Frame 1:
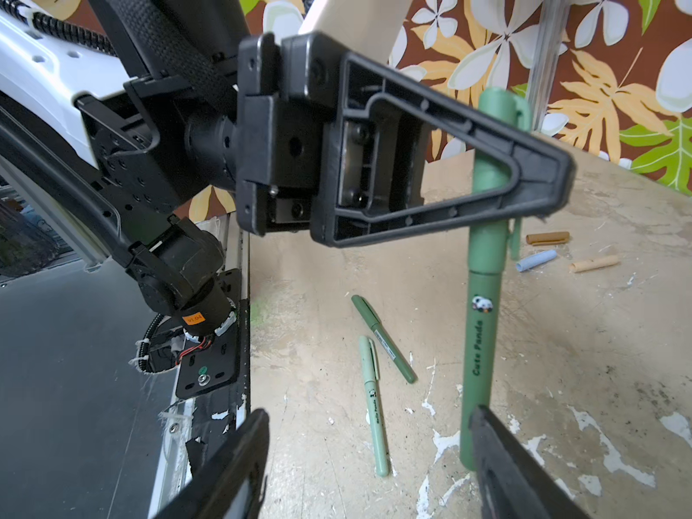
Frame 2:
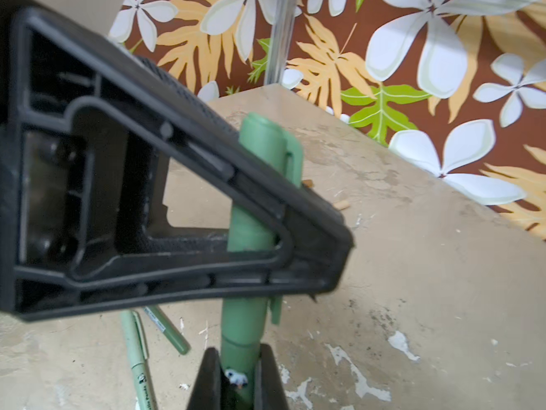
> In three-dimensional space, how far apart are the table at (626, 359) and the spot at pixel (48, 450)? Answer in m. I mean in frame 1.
0.634
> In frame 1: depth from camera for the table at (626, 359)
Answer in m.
0.281
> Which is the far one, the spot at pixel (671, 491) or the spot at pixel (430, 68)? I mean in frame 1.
spot at pixel (430, 68)
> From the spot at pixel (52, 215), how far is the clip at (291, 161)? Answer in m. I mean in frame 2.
0.059
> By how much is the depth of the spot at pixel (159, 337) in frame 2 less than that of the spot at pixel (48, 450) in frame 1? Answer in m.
0.077
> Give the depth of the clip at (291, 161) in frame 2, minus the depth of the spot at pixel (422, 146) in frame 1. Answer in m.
-0.055
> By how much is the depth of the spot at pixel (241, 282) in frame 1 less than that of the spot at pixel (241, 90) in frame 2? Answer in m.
0.274
